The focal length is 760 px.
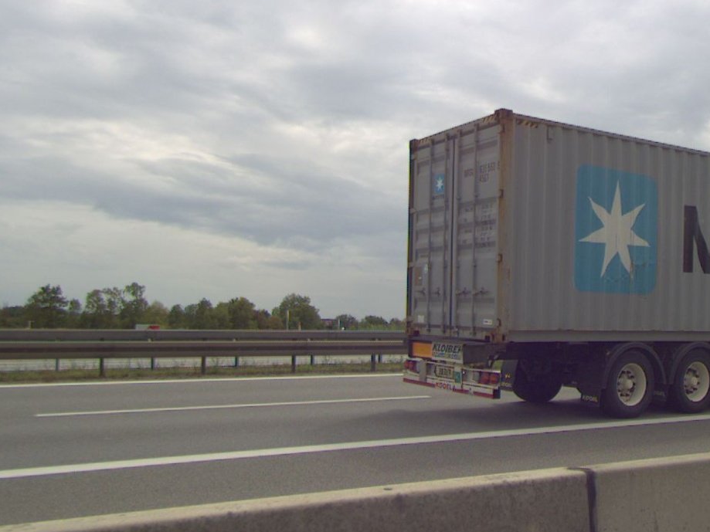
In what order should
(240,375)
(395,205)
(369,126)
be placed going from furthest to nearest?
(240,375) > (369,126) > (395,205)

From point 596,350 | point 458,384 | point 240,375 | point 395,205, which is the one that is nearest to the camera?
point 395,205

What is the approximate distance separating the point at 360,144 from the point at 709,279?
592 centimetres

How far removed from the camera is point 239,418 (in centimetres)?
980

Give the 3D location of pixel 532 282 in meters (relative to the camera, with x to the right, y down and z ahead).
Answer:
(2.35, 0.21, 9.81)

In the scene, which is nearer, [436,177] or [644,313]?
[436,177]

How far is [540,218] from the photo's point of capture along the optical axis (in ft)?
32.6

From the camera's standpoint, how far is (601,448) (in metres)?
7.72

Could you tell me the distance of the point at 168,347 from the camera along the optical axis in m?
16.1

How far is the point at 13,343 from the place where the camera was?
1496 cm

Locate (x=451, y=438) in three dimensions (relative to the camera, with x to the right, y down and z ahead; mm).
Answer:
(1078, 1844, 8303)

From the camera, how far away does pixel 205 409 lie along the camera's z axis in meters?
10.8

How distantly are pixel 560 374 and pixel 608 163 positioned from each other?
2.98m

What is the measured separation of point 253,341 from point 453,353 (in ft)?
23.9

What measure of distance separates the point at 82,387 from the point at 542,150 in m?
8.28

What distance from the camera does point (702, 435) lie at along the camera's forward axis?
28.2 feet

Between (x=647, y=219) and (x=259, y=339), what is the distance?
9055 millimetres

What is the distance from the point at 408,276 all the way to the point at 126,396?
5249 mm

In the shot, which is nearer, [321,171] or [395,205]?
[395,205]

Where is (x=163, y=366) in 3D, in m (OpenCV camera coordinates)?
(-4.14, 2.15, 17.41)

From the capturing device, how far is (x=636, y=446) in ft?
25.8

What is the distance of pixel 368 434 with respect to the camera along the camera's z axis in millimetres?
8636
